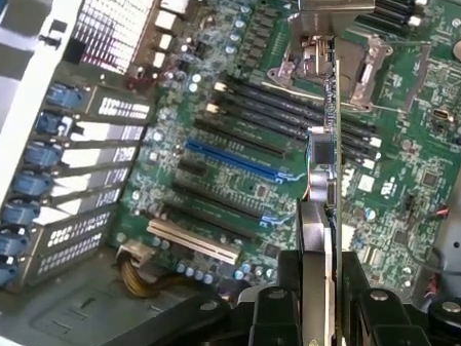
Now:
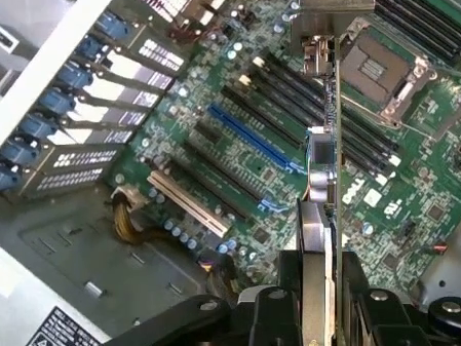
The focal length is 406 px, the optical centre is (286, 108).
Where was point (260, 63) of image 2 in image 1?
[221, 87]
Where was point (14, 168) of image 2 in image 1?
[9, 260]
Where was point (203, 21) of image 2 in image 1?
[157, 63]
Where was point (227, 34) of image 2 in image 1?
[183, 69]
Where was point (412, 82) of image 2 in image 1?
[371, 63]
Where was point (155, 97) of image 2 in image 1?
[133, 149]
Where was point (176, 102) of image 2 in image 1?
[153, 148]
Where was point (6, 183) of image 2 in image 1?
[5, 277]
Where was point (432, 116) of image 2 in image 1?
[399, 89]
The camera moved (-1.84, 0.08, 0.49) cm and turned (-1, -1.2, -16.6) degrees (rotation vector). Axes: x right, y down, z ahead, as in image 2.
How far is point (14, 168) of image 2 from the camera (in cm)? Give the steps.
Match in image 1: (9, 260)
Lens distortion: too large to triangulate
Estimated depth ≈ 26.8 cm
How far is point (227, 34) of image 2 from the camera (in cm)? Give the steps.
Match in image 1: (183, 69)
Lens distortion: small
Without the rotation = (183, 69) rotated by (1, 1.2, 16.6) degrees = (208, 36)
Disparity in x = 208 - 227 = -19 px
Pixels from centre = 208 - 286 = -78 px
Depth = (focal length * move right - pixels from centre * move ahead) / disparity = (406 * (-1.84) - (-78) * 0.49) / (-19) = (-747.04 - (-38.22)) / (-19) = -708.82 / (-19) = 37.3 cm
